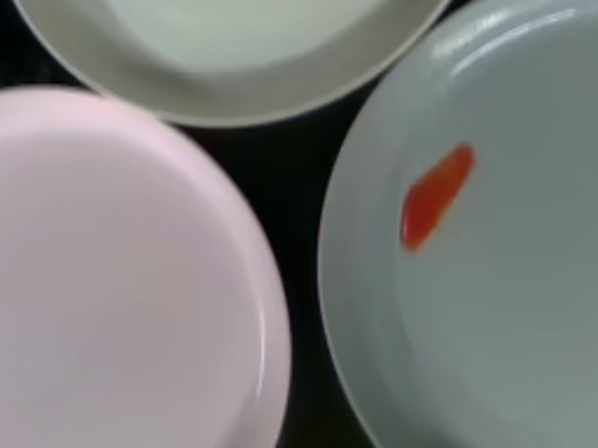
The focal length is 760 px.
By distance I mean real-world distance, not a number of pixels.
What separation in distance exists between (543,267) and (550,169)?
33 mm

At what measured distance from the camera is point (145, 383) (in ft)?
0.960

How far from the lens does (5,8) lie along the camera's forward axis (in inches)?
11.73

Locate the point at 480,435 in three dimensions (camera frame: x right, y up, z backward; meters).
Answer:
(0.060, -0.070, -0.264)

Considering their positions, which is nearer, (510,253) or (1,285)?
(510,253)

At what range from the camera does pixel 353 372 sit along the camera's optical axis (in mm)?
259

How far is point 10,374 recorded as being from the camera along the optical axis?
30.5cm

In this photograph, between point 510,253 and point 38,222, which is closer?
point 510,253

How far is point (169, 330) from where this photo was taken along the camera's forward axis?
0.947ft

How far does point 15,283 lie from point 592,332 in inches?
8.45

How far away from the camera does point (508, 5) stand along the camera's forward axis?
0.239 metres

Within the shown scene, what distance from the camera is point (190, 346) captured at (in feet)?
0.941

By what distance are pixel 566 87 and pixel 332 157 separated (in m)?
0.082

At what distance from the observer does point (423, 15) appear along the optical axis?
24.5cm

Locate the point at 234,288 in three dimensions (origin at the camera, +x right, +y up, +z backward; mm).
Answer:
(-23, -23, -277)

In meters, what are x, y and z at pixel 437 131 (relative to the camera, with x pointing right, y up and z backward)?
(0.047, 0.032, -0.258)

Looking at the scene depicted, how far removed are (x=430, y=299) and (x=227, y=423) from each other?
0.286 feet

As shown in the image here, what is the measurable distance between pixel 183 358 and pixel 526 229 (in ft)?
0.434

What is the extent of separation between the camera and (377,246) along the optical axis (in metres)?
0.264

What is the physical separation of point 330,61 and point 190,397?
0.441 feet
